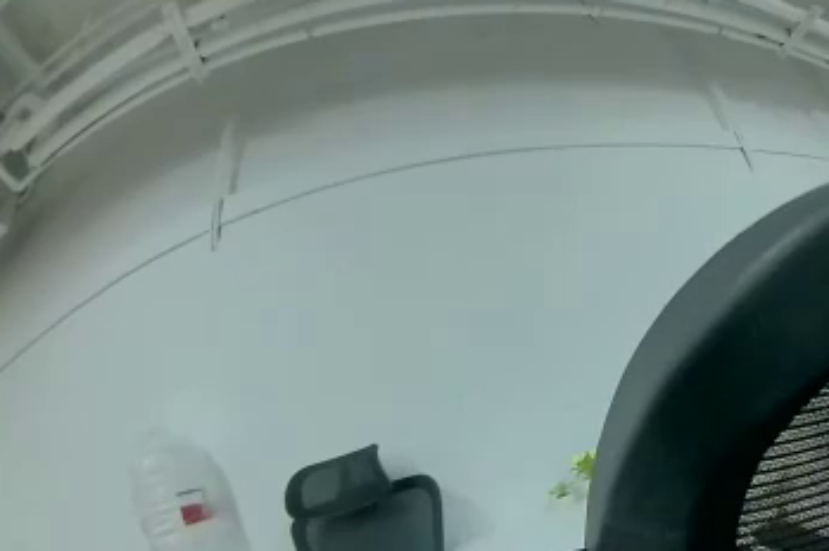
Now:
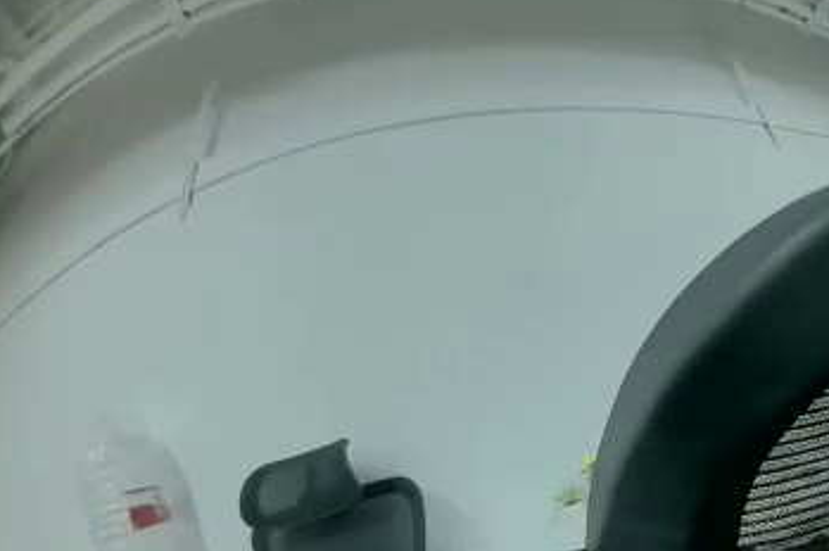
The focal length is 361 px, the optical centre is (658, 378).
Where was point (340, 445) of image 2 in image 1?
[371, 449]
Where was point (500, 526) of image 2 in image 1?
[504, 515]
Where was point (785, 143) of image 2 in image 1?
[761, 166]
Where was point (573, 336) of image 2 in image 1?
[564, 355]
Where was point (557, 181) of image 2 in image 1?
[548, 218]
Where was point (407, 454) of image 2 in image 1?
[425, 454]
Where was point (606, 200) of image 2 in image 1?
[592, 234]
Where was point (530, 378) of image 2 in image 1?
[528, 392]
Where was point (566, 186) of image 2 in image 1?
[557, 222]
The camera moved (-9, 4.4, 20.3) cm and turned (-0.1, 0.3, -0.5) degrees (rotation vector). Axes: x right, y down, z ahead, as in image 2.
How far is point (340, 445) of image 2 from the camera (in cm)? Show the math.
Same point in image 1: (371, 449)
Lens distortion: too large to triangulate
Depth by eye ≈ 69.7 cm
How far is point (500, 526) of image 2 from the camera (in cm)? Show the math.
Same point in image 1: (504, 515)
Lens distortion: too large to triangulate
Depth by eye ≈ 92.2 cm
